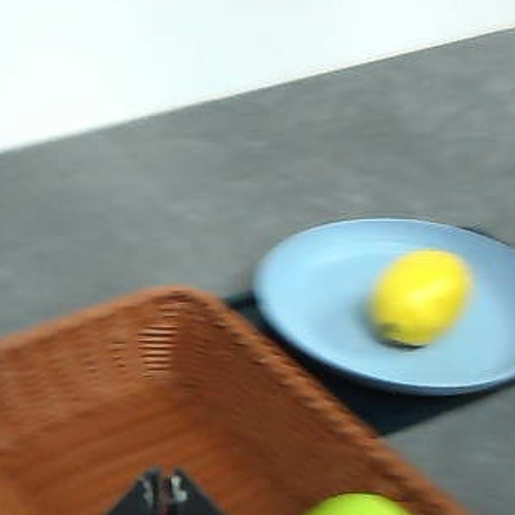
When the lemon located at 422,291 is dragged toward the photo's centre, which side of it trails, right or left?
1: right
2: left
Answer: 1: right
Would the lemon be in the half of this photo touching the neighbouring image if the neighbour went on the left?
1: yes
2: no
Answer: 2: no
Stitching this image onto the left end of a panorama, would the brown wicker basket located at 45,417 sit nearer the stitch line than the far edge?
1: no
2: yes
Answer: 1: no
